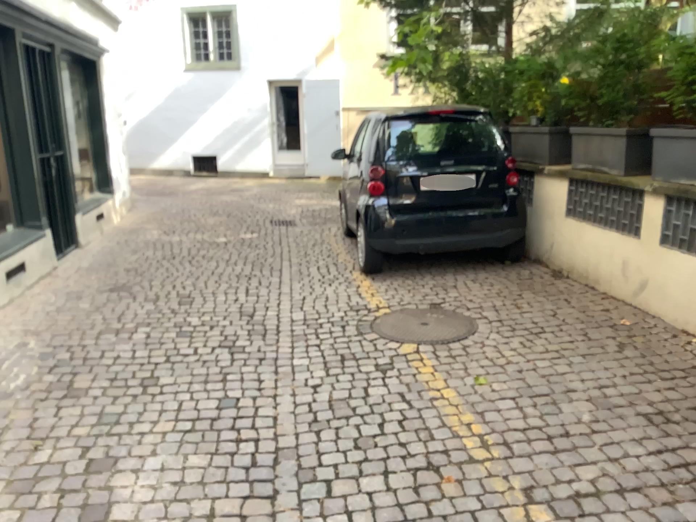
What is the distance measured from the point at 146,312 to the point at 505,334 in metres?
2.54

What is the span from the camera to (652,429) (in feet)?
8.23

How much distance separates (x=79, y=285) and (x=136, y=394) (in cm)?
229

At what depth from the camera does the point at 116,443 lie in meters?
2.50

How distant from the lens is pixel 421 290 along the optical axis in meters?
4.63

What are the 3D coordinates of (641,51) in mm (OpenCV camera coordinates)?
(2240, -1568, 4254)

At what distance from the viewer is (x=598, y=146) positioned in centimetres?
455

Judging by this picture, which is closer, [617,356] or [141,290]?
[617,356]

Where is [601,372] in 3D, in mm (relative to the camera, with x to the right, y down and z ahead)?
(1397, 600, 3070)

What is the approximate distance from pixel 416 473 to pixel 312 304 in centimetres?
224

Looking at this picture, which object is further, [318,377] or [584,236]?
[584,236]

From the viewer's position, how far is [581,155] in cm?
475

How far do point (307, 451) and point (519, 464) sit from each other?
2.91 feet

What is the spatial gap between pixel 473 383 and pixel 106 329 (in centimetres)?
243

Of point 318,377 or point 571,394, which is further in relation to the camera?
point 318,377

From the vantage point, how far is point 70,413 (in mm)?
2744

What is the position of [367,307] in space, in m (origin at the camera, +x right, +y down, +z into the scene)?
(0.19, 0.35, 4.31)

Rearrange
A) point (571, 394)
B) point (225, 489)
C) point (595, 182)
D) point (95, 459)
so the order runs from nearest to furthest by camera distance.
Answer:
1. point (225, 489)
2. point (95, 459)
3. point (571, 394)
4. point (595, 182)

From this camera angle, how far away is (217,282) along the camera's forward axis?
496cm

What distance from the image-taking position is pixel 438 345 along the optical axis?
3.55m

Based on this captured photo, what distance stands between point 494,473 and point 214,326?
2.28m

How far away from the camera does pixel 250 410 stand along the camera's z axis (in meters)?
2.82

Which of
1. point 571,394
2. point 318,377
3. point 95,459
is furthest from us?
point 318,377
